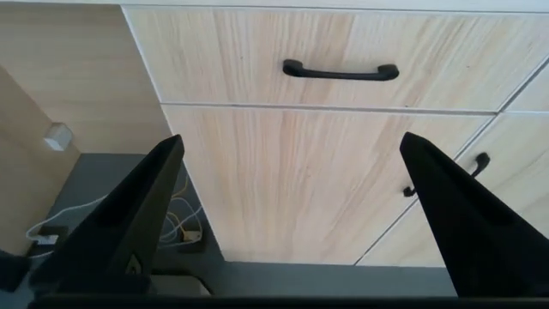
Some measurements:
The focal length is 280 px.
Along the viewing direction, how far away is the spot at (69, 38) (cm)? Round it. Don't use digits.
eighty-eight centimetres

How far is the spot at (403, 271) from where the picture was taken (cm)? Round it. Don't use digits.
one hundred six centimetres

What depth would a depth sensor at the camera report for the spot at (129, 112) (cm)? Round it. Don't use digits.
one hundred sixteen centimetres

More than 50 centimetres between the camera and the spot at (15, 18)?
yes

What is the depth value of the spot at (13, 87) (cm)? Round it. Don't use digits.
one hundred centimetres

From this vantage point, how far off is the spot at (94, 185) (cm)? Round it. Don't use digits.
one hundred twenty-four centimetres

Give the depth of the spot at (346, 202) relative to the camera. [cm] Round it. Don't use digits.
sixty-one centimetres

